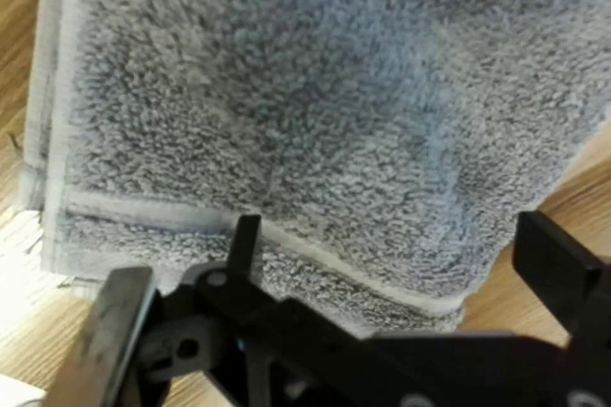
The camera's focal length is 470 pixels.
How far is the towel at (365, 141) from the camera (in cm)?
15.4
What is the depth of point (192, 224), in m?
0.16
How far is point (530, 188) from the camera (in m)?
0.17
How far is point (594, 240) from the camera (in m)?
0.20
